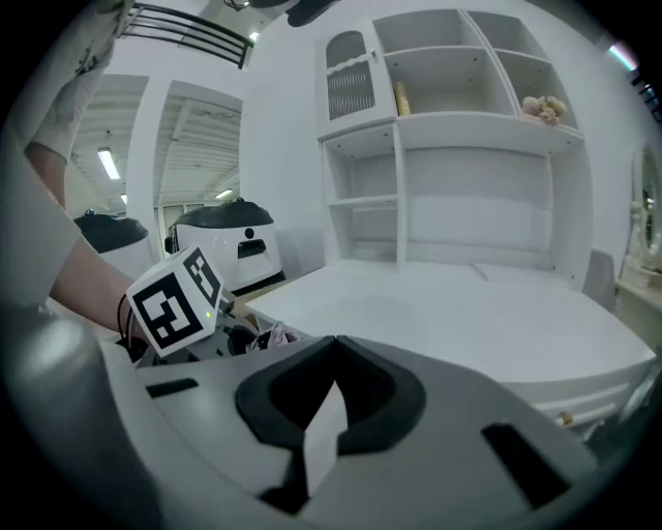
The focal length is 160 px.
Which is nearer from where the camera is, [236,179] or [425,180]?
[425,180]

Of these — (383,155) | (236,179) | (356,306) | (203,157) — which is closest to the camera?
(356,306)

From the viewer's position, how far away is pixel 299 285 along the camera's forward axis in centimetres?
45.4

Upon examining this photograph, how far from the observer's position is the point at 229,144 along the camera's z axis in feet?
7.59

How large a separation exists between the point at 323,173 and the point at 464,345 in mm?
636

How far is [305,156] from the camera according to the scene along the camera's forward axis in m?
0.86

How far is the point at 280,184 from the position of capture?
102.9 centimetres

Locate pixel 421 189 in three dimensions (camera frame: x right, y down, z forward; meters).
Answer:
(0.383, -0.314, 0.592)

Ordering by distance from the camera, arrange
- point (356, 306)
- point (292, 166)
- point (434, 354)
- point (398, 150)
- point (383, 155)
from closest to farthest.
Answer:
point (434, 354), point (356, 306), point (398, 150), point (383, 155), point (292, 166)

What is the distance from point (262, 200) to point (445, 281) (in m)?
1.33

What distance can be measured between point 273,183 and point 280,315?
1090 mm

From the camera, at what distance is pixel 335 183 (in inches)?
23.85

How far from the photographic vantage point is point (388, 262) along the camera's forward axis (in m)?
0.63

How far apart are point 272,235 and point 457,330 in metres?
0.91

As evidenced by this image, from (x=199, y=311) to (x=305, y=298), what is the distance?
276 millimetres

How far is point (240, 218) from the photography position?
667 mm

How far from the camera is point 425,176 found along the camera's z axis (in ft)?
1.86

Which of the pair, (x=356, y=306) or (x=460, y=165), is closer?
(x=356, y=306)

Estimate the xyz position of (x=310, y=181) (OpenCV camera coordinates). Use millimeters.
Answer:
(-136, -491, 887)

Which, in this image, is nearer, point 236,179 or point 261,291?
point 261,291

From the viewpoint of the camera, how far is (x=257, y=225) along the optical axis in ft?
2.47

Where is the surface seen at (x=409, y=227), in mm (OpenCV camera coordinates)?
(342, -158, 658)

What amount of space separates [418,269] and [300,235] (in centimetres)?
76.2
